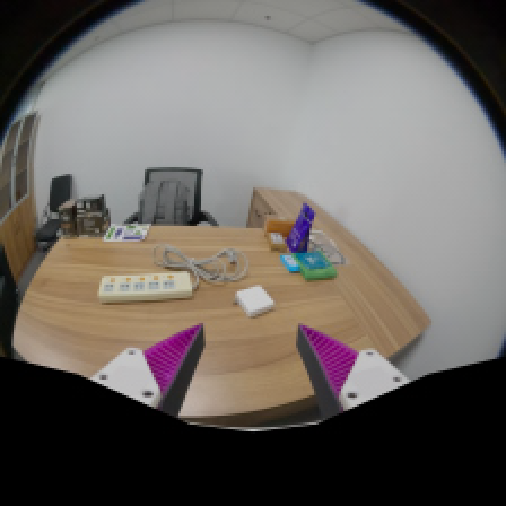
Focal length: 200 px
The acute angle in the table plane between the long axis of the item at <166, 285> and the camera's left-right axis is 22°.
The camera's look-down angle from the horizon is 32°.
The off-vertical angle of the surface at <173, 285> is 87°.
